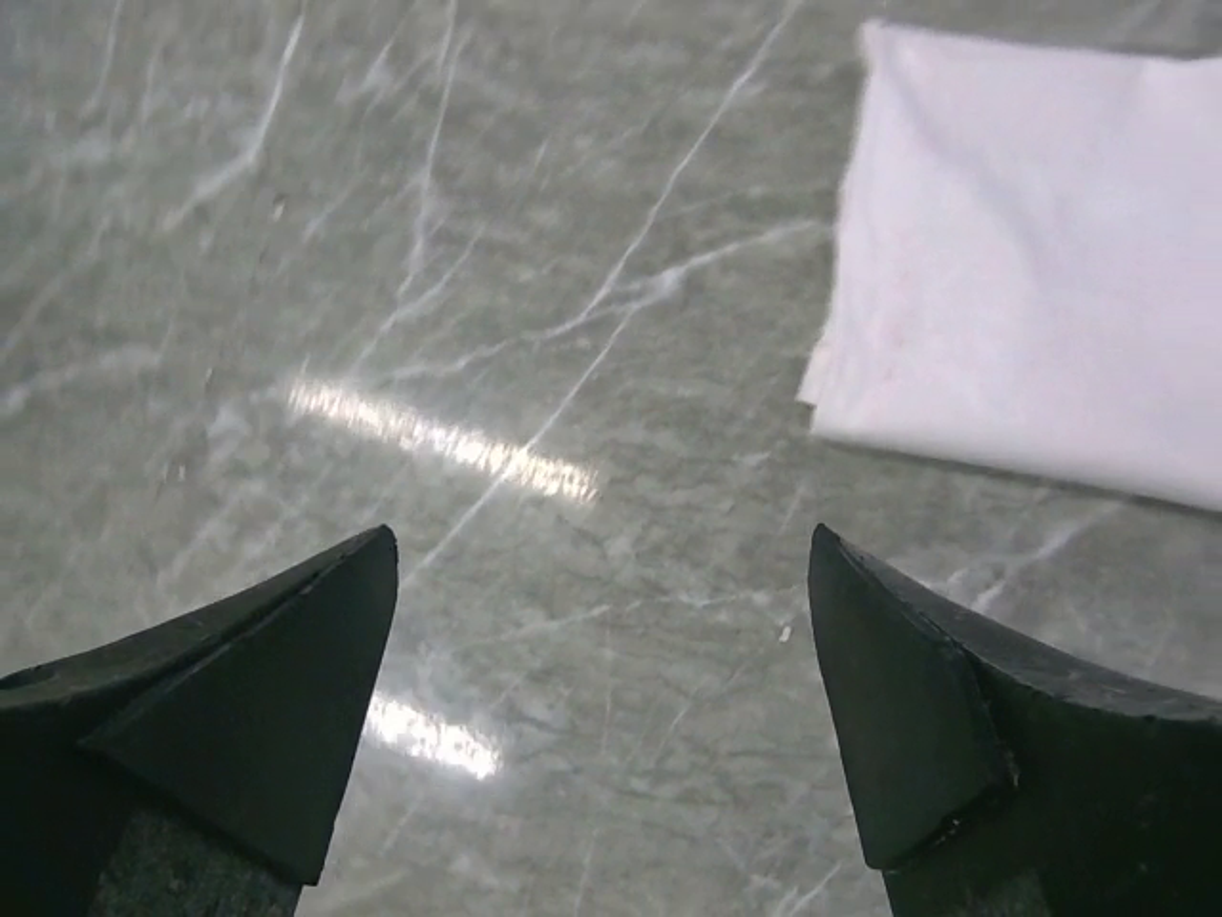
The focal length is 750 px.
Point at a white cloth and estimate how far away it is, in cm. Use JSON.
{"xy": [1024, 319], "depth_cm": 33.0}
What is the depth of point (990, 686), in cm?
7.8
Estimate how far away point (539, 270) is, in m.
0.401
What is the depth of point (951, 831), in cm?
8.4
